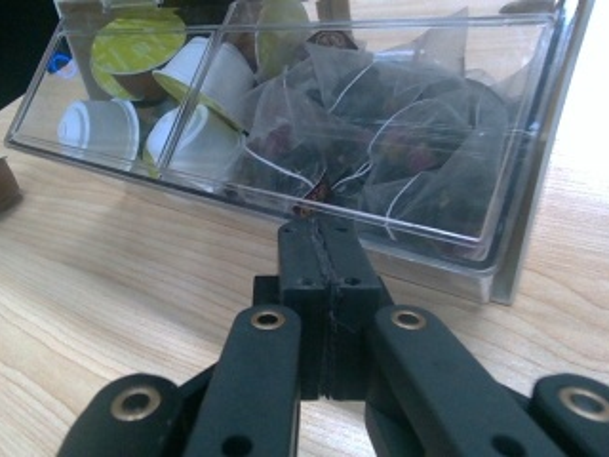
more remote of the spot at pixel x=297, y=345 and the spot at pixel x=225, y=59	the spot at pixel x=225, y=59
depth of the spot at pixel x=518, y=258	17.0 cm
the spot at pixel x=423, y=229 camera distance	11.3 cm
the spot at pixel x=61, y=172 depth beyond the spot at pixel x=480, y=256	24.0 cm
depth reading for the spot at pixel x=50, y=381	20.4 cm
